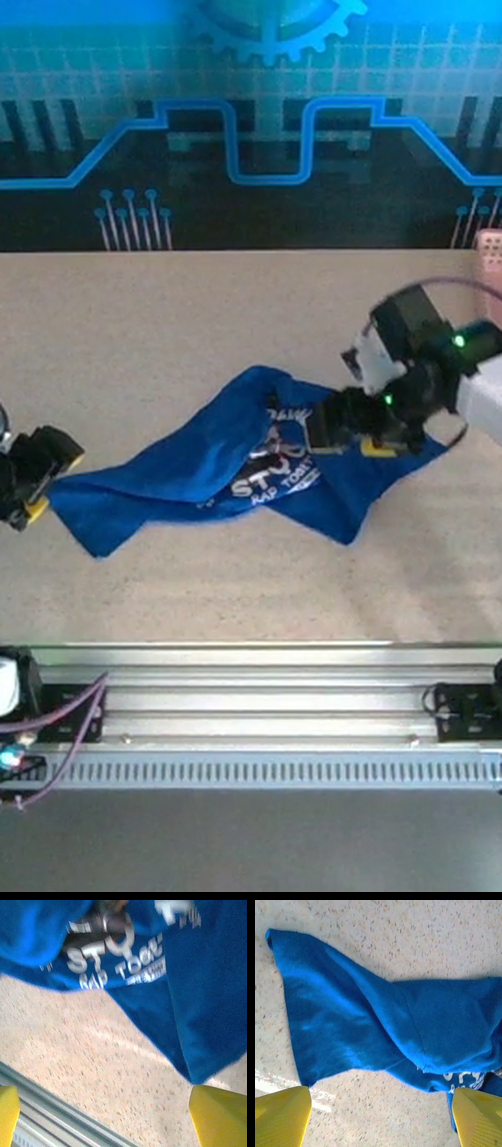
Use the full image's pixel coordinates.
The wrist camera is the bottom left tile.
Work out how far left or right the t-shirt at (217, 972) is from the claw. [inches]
3.2 inches right
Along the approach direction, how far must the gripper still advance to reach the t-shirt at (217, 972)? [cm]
8.6 centimetres
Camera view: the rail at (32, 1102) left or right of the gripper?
Left
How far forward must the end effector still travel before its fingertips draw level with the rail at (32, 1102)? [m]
0.209 metres
